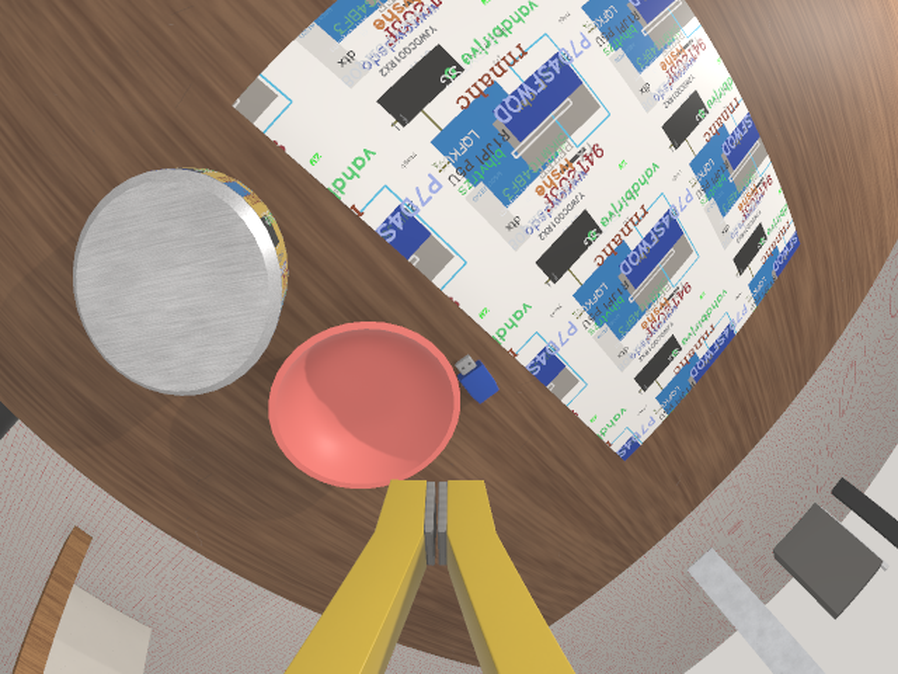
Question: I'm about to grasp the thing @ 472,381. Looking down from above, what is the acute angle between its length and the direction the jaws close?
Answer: Approximately 57°.

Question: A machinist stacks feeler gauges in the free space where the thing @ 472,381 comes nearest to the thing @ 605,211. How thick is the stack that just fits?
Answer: Approximately 1.2 centimeters.

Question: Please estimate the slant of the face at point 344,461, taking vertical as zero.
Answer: Approximately 33°.

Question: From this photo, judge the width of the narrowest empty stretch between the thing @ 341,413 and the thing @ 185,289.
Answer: Approximately 0.9 centimeters.

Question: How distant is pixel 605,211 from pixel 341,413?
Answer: Approximately 16.0 centimeters.

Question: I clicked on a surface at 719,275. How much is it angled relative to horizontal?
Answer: Approximately 0°.

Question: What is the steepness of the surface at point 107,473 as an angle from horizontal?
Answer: Approximately 0°.

